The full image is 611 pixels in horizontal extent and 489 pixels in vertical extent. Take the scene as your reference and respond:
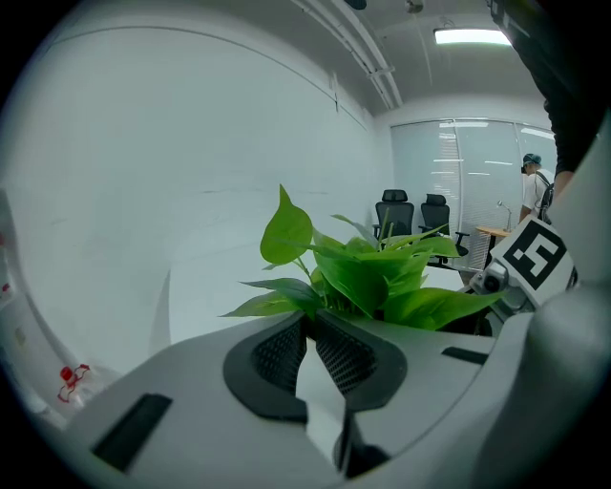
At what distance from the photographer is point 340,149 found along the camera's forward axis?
1232 mm

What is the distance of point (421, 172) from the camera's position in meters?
1.615

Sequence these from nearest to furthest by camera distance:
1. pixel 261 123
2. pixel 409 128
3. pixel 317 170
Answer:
1. pixel 261 123
2. pixel 317 170
3. pixel 409 128

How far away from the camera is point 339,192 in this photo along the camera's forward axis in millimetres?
1299

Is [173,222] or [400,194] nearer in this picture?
[173,222]

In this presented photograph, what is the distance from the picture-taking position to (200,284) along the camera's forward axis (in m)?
0.582

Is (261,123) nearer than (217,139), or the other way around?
(217,139)

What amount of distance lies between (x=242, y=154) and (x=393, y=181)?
2.114 meters

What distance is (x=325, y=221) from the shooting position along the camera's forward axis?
119.9 centimetres

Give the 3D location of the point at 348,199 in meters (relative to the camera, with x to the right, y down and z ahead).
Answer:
(0.442, -0.462, 1.432)

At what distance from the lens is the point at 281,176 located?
84.1 centimetres

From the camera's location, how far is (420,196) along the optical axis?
1.715 meters

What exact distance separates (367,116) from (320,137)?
134.3cm

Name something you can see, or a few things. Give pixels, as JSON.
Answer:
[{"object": "dark green leaf", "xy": [285, 291]}]

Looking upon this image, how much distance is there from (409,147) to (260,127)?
211.5 cm

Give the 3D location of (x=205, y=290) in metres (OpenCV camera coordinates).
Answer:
(-0.486, 0.229, 0.596)

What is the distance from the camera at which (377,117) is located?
169.1 cm

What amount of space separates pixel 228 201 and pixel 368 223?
1713mm
